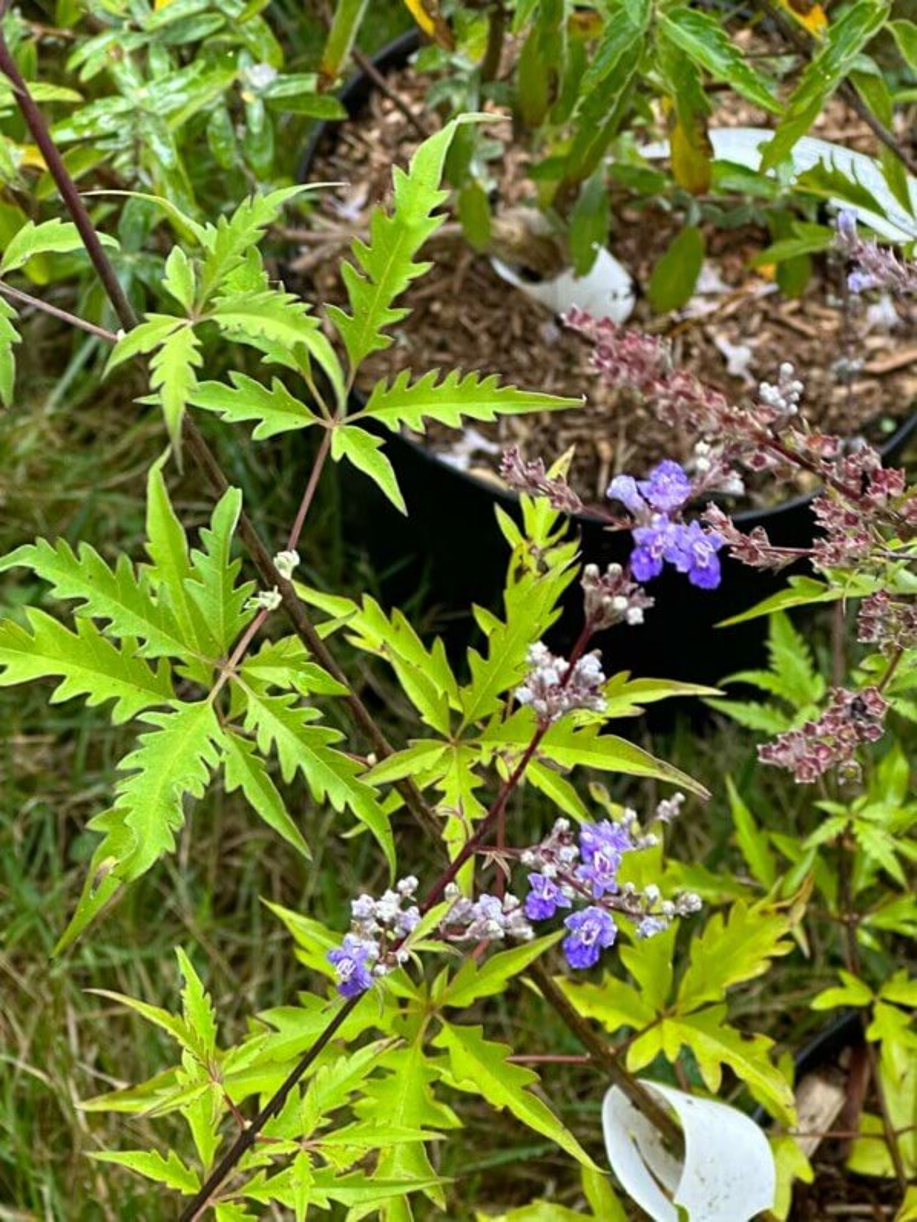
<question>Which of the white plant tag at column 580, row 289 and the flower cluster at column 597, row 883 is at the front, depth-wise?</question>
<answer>flower cluster</answer>
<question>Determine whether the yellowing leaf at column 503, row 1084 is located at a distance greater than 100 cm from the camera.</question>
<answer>No</answer>
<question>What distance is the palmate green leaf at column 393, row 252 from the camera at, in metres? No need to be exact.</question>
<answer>0.48</answer>
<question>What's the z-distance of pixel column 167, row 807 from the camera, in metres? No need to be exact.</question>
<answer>0.46</answer>
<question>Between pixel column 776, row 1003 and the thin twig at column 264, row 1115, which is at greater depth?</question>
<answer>pixel column 776, row 1003</answer>
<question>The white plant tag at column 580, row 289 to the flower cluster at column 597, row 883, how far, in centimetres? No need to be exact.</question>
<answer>35</answer>
